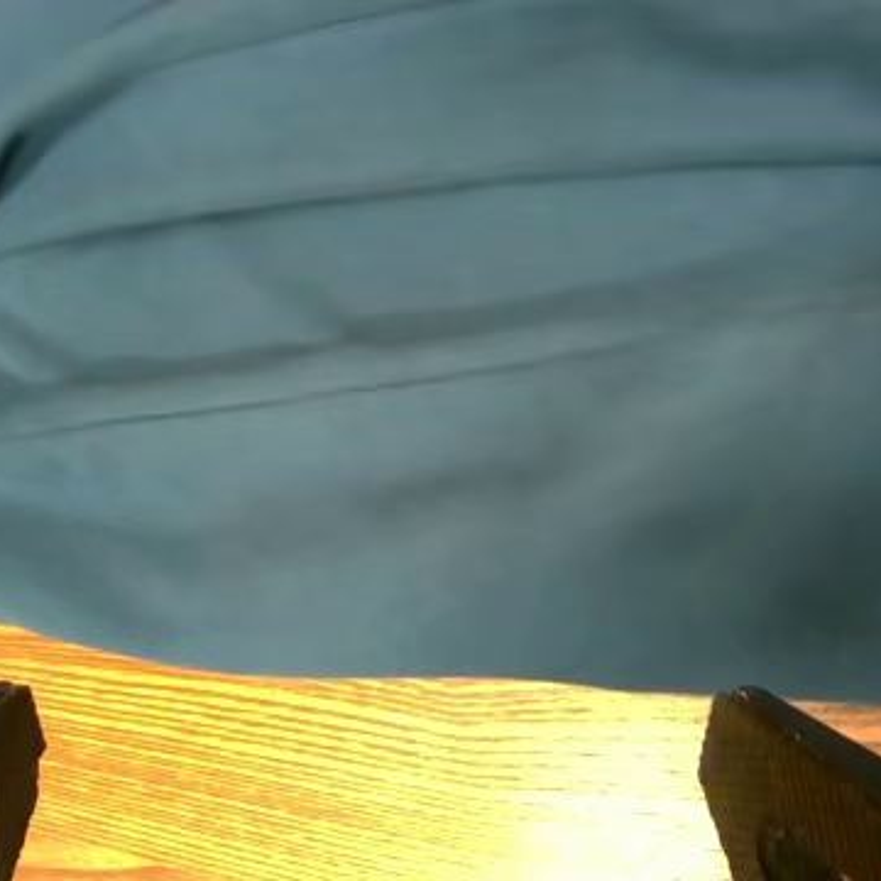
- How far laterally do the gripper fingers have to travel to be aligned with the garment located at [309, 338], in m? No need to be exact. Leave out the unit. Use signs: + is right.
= -0.02
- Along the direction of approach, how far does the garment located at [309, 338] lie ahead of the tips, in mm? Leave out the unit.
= 174
